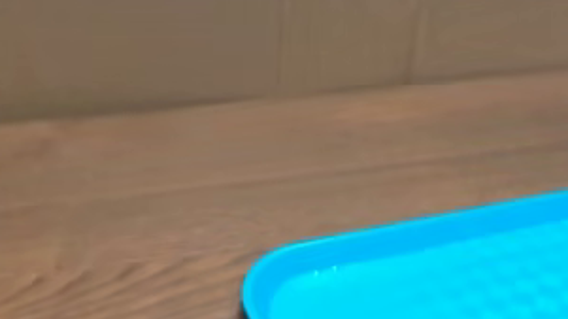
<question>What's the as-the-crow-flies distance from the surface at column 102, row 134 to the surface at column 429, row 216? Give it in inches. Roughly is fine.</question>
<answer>12</answer>
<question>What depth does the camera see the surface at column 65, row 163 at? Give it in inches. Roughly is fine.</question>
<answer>20</answer>
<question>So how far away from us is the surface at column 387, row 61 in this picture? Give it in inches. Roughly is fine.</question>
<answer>26</answer>
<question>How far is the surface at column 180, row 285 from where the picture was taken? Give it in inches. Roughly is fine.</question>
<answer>15</answer>
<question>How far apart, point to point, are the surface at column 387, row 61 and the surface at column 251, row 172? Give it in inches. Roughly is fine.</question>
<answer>9</answer>
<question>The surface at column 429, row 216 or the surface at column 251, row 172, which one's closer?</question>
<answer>surface at column 429, row 216</answer>
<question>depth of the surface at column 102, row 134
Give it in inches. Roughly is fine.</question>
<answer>22</answer>
